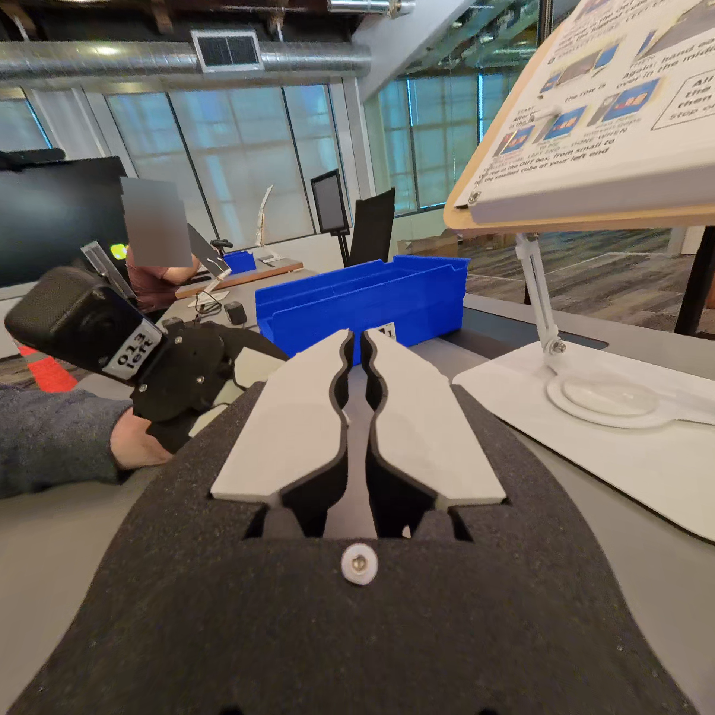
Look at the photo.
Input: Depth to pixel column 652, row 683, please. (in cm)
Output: 4.1
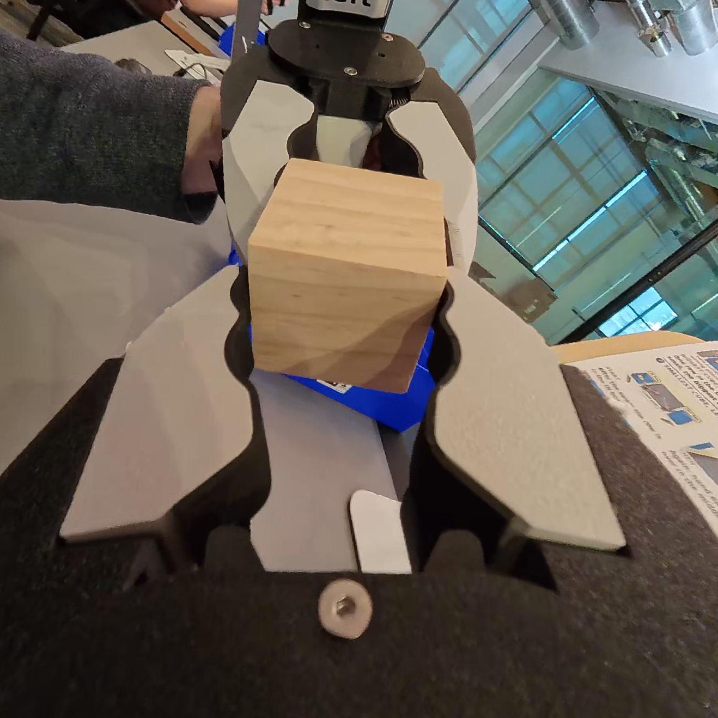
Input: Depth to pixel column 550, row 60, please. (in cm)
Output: 438.1
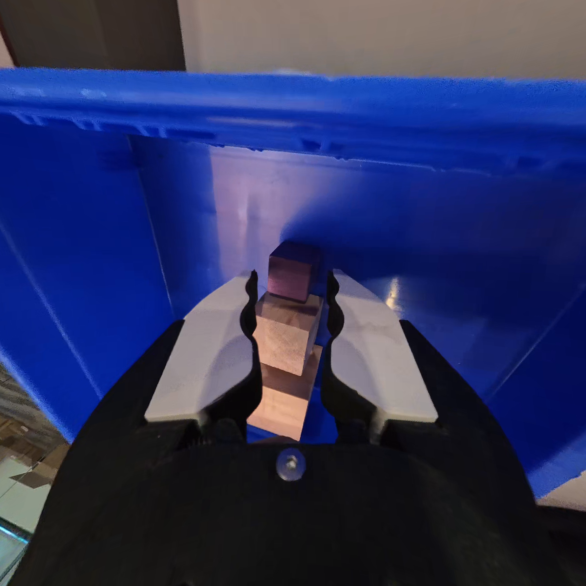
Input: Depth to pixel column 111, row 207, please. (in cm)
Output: 15.0
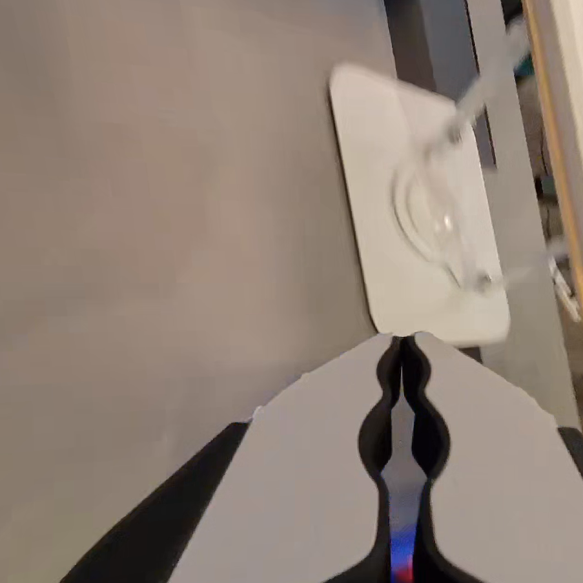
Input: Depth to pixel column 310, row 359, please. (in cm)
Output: 36.0
